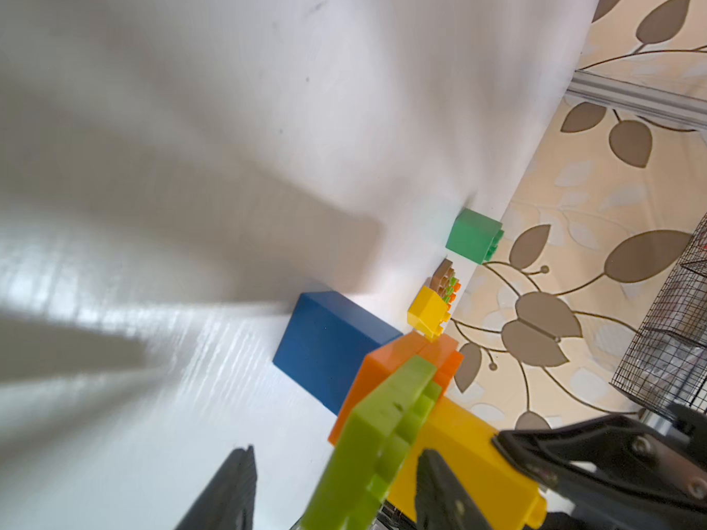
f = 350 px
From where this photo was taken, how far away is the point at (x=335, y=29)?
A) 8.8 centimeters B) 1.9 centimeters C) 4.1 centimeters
A
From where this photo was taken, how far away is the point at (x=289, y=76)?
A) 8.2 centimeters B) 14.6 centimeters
A
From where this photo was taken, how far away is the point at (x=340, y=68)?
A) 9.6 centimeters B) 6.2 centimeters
A
